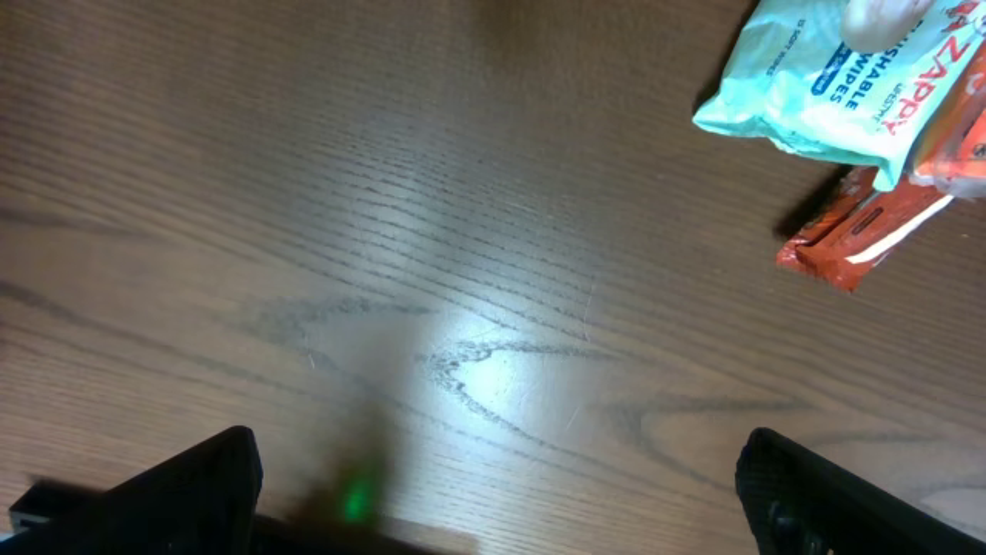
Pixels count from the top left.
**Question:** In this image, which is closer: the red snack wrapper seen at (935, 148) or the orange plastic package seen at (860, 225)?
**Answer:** That would be the red snack wrapper.

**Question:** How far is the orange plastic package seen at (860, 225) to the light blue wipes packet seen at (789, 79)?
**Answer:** About 78 mm, straight-line.

